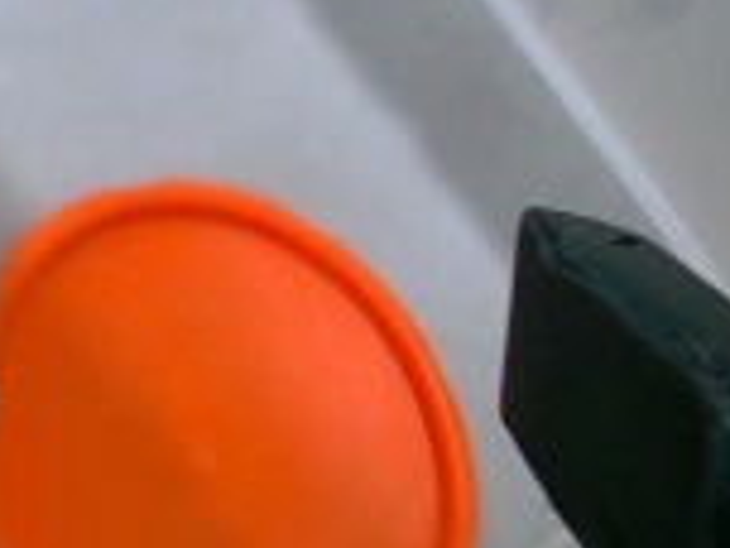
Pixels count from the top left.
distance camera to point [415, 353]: 10.9 inches.
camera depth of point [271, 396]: 10.5 inches.
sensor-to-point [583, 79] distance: 14.2 inches.
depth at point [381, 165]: 13.1 inches.
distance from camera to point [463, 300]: 13.1 inches.
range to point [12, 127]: 11.6 inches.
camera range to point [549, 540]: 12.6 inches.
